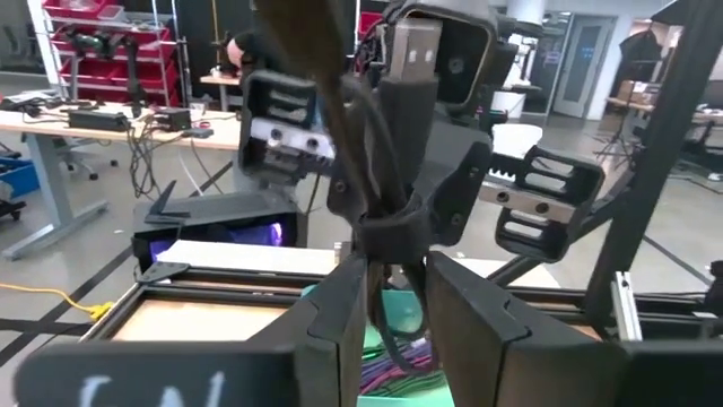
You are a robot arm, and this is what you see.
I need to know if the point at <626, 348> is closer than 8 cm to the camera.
yes
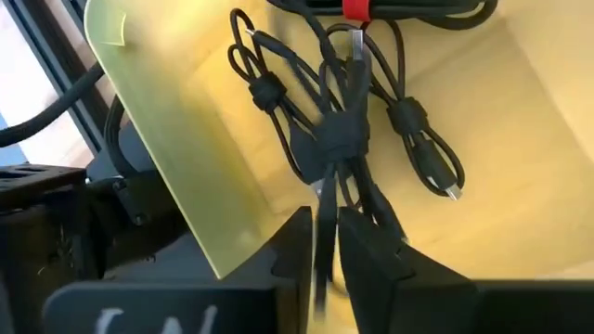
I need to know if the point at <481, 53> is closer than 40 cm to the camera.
yes
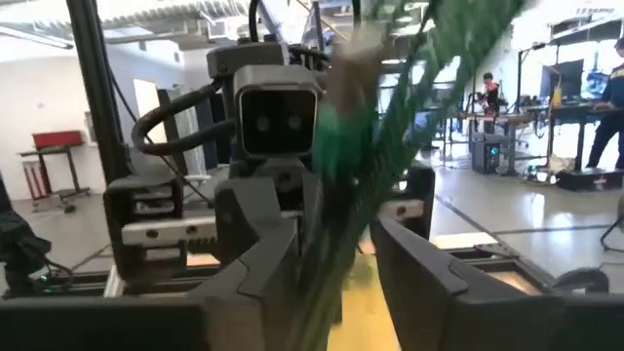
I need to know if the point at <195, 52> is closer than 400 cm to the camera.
no
